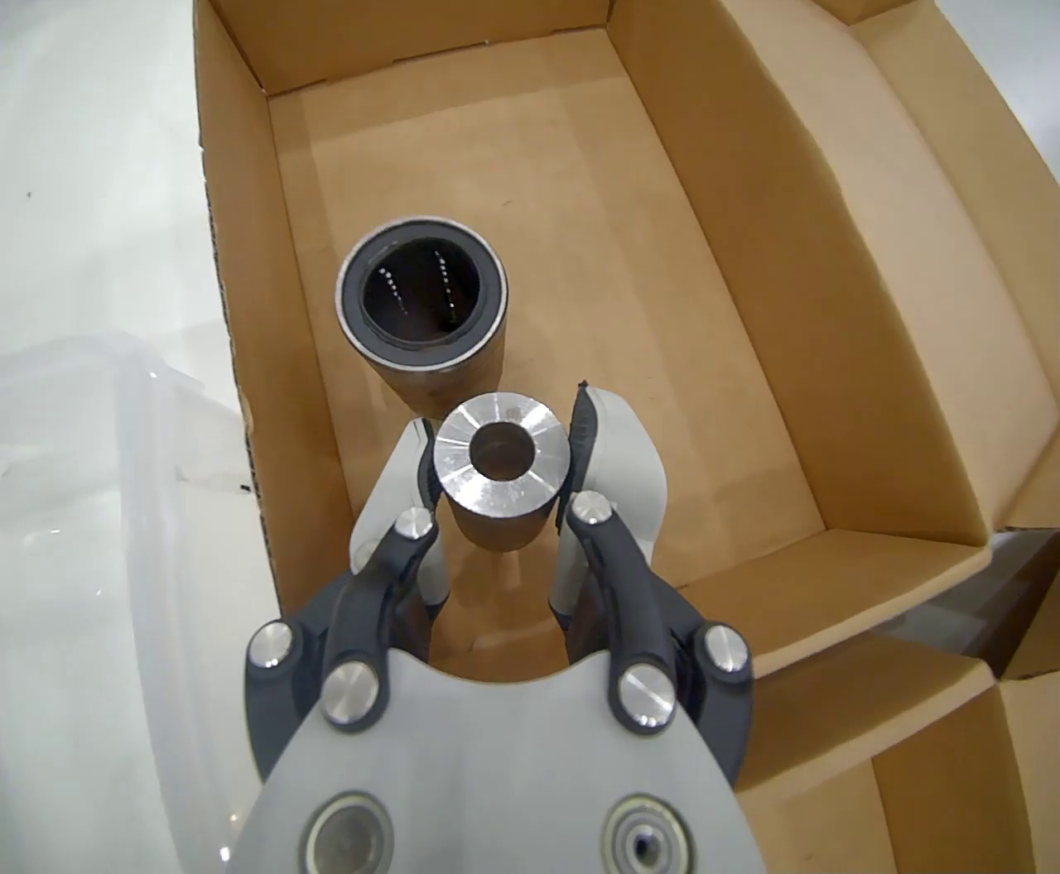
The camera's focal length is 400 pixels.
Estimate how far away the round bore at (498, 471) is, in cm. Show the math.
True size ≈ 3.6 cm
Edge pixels: (447, 495), (567, 441)
Size in pixels = √((567 - 447)² + (495 - 441)²) = 132 px
Distance from the camera = focal length × true size / size in pixels = 400 × 3.6 / 132 = 10.9 cm
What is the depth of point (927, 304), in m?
0.129
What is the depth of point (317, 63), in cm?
19.8
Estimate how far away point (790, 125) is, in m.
0.138
